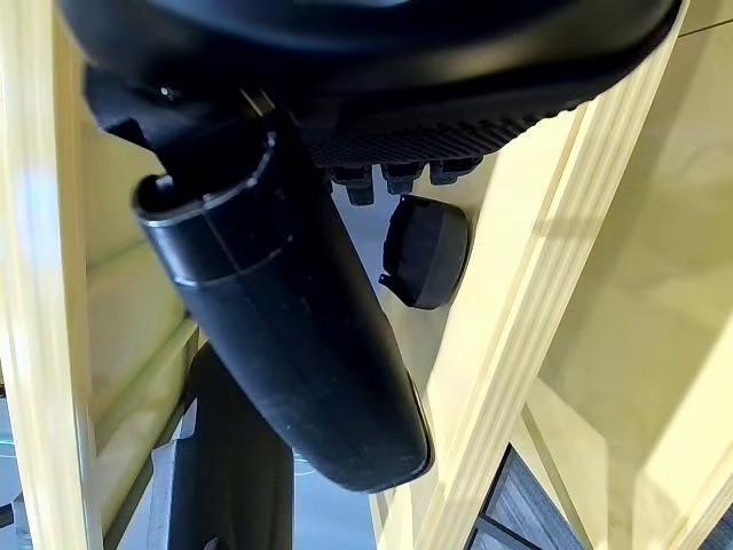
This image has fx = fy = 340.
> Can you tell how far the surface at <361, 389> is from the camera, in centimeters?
About 7.0 centimeters
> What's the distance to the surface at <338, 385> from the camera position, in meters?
About 0.068 meters
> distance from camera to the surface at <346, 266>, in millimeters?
About 62 millimeters
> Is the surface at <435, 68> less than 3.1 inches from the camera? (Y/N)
Y
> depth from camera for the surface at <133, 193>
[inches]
About 2.1 inches
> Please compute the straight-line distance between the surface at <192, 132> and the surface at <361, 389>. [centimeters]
About 5.3 centimeters
